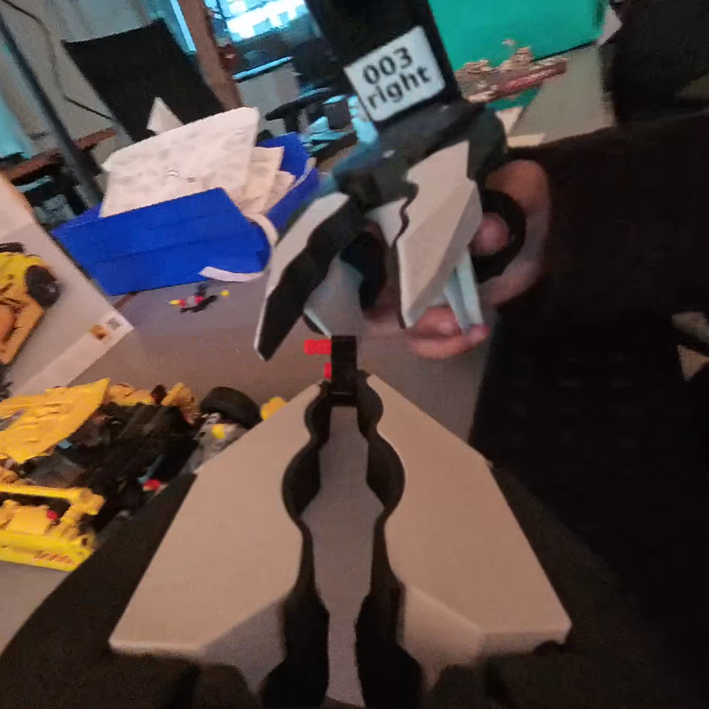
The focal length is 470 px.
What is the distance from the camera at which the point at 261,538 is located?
76mm

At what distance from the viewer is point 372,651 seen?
0.173m

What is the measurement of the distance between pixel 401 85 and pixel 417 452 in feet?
0.688

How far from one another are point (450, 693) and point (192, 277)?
62.9 centimetres

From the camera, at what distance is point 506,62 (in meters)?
1.134

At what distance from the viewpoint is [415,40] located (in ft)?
0.761

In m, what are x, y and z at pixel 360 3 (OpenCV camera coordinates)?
(0.002, -0.143, 0.222)

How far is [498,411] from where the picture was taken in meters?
0.244

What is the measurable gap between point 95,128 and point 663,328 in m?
5.532

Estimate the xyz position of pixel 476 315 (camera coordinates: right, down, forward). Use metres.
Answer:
(0.048, -0.013, 0.190)

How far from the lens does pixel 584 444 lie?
209 millimetres

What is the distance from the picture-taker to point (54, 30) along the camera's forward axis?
14.881 feet

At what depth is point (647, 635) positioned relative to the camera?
6.0cm

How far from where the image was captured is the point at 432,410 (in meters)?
0.289

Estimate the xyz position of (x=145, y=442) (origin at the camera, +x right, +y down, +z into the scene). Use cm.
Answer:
(-12.1, 5.3, 26.4)
